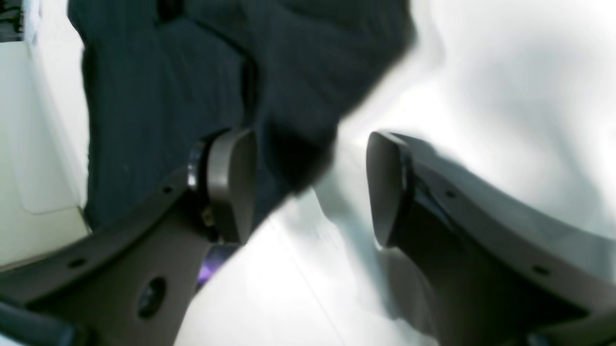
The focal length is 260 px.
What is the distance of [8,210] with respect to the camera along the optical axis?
1.843ft

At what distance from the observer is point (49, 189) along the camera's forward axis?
618 mm

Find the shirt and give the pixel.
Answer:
(159,96)

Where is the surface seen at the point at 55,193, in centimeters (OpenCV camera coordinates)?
(-60.3, 4.8, 62.0)

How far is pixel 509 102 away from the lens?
10.2 cm

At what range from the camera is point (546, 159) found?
0.324 ft

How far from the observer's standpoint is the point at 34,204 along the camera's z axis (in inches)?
23.26

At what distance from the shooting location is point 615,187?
89 mm

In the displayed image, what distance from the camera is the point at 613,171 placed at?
0.289ft

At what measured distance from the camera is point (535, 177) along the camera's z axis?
3.67 inches
